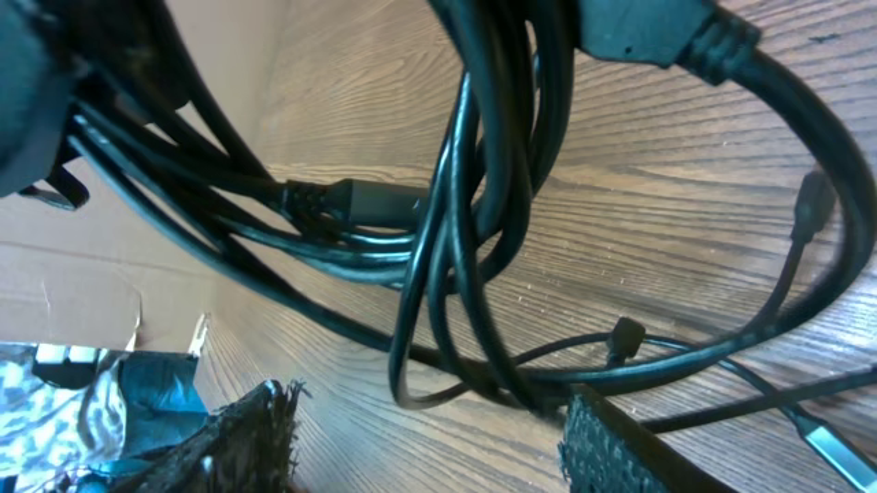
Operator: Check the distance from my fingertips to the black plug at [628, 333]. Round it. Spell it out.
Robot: Eighteen centimetres.
